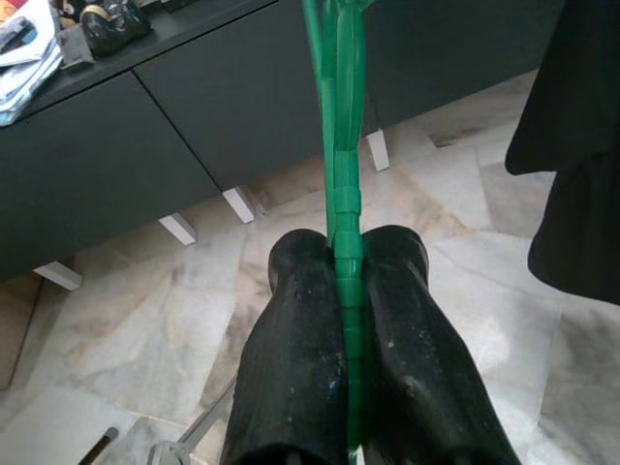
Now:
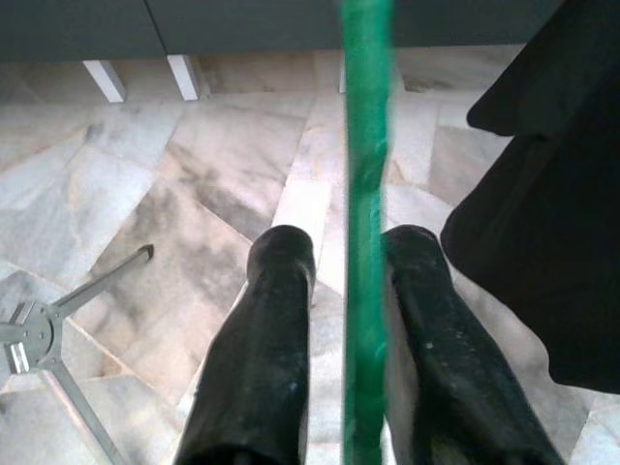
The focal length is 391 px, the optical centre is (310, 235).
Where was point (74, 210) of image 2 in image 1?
[175, 348]
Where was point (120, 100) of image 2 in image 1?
[193, 240]
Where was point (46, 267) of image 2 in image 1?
[162, 408]
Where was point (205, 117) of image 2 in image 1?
[266, 232]
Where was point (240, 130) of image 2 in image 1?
hidden
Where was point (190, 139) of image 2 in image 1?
[257, 254]
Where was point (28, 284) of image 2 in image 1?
[150, 428]
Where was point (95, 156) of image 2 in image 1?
[183, 295]
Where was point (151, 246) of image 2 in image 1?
hidden
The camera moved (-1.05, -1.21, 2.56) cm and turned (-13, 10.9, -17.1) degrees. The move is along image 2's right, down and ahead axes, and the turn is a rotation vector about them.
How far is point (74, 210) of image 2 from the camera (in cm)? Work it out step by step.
Same point in image 1: (175, 348)
Lens distortion: small
With the camera's turn undone = (175, 348) rotated by (13, -10.9, 17.1) degrees = (74, 205)
Disparity in y = 205 − 210 = -5 px, too small to triangulate
Depth by eye ≈ 86.3 cm
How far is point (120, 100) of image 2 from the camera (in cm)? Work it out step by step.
Same point in image 1: (193, 240)
Lens distortion: small
With the camera's turn undone = (193, 240) rotated by (13, -10.9, 17.1) degrees = (119, 97)
Disparity in y = 97 − 100 = -3 px, too small to triangulate
Depth by eye ≈ 97.2 cm
